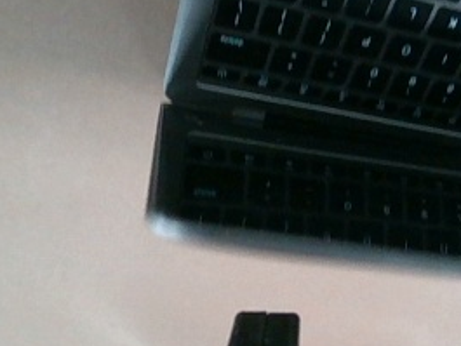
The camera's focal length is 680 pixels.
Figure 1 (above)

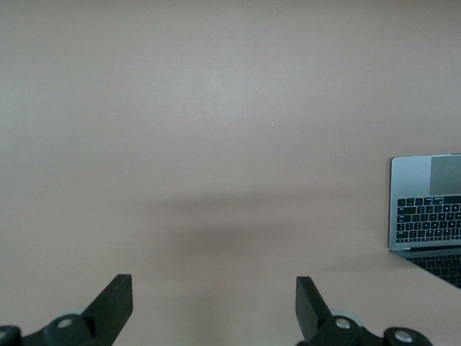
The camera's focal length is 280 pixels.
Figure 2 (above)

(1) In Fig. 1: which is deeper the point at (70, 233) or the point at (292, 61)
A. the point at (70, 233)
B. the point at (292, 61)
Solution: A
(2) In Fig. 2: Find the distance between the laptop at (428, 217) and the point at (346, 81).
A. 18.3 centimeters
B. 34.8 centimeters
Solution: B
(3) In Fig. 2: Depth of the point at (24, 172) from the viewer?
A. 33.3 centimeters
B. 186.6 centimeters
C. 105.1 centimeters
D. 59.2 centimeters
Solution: D
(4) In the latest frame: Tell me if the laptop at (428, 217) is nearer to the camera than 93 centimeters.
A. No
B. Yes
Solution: B
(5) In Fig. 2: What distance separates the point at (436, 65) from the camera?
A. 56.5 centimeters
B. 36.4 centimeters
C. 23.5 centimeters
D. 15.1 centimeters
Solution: A
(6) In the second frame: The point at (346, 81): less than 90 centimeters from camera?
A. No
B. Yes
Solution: B
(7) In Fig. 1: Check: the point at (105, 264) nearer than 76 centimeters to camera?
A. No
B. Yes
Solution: B
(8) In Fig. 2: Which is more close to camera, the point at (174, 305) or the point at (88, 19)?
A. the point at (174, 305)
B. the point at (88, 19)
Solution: B
